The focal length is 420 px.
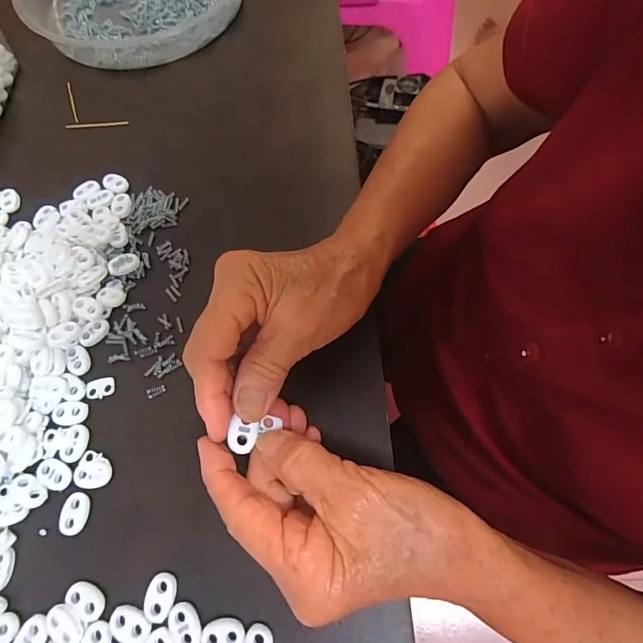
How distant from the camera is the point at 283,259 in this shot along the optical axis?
0.653ft

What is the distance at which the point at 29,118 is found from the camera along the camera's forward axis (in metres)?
0.367

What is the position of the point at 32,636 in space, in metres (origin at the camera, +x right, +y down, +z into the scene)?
(-0.154, 0.166, 0.213)

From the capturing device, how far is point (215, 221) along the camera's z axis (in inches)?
12.64

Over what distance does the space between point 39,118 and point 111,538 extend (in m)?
0.370

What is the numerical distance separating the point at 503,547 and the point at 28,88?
0.527m

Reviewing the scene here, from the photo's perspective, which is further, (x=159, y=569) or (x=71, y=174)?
(x=71, y=174)

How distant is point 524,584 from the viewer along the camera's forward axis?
18.8cm

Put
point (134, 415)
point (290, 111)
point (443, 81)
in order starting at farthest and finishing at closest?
point (290, 111) → point (443, 81) → point (134, 415)

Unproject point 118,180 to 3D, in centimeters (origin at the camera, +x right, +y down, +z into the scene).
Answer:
(-16.8, -11.6, 32.6)

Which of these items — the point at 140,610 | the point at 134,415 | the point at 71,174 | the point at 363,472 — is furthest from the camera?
the point at 71,174

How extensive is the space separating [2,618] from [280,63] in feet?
1.518

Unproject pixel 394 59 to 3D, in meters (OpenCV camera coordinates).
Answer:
(0.258, -0.956, 1.513)

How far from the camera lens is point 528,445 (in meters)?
0.287

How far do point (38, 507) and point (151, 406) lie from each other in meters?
0.085

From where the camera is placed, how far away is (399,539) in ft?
0.552

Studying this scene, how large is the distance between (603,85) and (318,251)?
0.152 m

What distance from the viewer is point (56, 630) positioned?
21.2cm

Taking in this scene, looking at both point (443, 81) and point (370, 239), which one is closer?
point (370, 239)

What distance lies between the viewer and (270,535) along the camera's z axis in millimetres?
168

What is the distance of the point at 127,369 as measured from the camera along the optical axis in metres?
0.272

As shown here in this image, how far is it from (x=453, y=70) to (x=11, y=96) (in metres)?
0.403
